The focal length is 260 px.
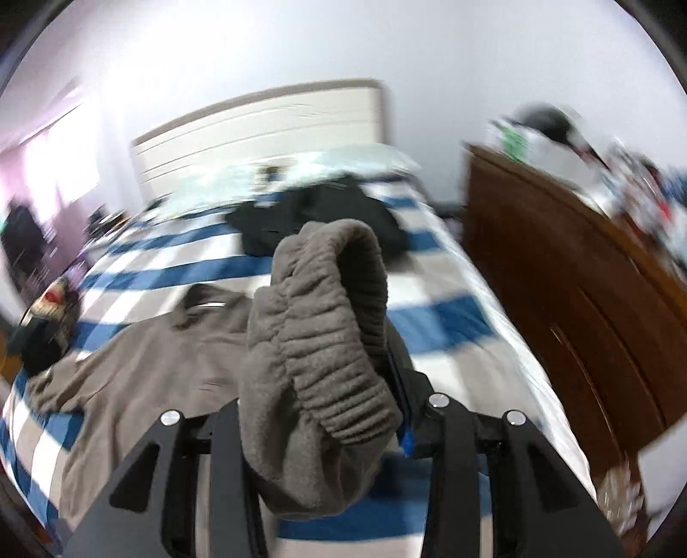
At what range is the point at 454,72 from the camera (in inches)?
46.63

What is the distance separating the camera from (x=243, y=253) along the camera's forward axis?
0.821 meters

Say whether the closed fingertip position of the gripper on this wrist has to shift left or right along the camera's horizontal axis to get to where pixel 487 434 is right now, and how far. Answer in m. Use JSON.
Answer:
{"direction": "right", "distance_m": 0.042}

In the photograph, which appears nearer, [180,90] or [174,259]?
[174,259]

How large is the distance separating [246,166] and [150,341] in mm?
1263

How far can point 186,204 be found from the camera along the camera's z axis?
1290 mm

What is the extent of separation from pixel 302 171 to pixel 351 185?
71.7 cm

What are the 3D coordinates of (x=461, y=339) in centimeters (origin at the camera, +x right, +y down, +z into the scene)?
(21.7, 10.2, 45.0)

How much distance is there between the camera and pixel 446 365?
0.408 meters

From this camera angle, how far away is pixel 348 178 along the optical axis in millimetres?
666

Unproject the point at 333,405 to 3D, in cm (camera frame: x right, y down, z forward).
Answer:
(-0.3, 3.2, 6.5)

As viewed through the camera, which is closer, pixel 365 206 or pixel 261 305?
pixel 261 305

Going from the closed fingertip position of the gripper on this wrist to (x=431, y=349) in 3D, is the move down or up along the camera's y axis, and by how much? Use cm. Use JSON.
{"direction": "down", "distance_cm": 8.0}

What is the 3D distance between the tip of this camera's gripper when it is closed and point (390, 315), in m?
0.410

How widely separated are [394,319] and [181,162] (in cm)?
178.8

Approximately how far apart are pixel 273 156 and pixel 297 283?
5.564ft

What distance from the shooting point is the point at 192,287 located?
576mm

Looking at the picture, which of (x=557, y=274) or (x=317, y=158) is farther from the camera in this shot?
(x=317, y=158)

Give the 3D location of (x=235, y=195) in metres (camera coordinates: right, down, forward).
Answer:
(-0.601, -0.487, 1.276)

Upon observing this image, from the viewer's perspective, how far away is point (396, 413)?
2.79 inches

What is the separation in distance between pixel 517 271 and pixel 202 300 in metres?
1.015

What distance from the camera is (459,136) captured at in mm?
1499

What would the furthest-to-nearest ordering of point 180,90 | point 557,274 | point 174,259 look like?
1. point 180,90
2. point 174,259
3. point 557,274

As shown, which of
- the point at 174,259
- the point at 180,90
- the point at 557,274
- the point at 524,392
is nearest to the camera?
the point at 524,392

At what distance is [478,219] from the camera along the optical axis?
3.493ft

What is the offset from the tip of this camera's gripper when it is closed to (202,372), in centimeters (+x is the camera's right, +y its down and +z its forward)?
(-27.0, 12.9, 29.0)

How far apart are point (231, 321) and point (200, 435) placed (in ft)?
1.624
